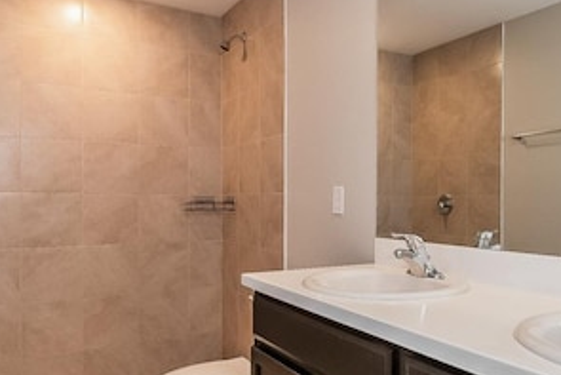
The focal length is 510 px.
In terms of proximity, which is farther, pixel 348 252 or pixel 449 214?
pixel 348 252

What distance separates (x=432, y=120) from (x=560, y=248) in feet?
2.12

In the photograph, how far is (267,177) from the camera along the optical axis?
2.79m

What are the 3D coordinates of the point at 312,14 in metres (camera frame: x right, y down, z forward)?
(0.16, -0.80, 2.35)

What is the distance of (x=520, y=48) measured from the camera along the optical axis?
144cm

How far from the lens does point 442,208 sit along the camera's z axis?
1714 millimetres

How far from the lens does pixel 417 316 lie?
1128 mm

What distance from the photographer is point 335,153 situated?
2.18m

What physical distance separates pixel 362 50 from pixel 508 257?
1.00 meters

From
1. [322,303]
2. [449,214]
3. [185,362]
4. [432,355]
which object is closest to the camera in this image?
[432,355]

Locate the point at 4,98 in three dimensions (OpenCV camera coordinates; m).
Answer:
(-1.43, -0.47, 2.84)

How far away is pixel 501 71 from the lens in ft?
4.94

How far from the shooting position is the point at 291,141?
2.54 m

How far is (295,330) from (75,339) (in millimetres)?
1967

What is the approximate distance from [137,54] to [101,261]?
124cm

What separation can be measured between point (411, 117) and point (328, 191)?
0.57 meters

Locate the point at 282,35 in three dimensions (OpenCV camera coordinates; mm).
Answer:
(26, -778, 2624)

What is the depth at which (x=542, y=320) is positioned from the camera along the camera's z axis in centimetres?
99

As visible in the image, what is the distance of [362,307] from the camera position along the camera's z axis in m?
1.24

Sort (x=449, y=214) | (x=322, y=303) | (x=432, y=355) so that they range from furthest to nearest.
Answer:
(x=449, y=214), (x=322, y=303), (x=432, y=355)

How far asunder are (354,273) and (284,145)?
40.0 inches

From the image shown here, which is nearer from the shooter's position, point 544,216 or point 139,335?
point 544,216
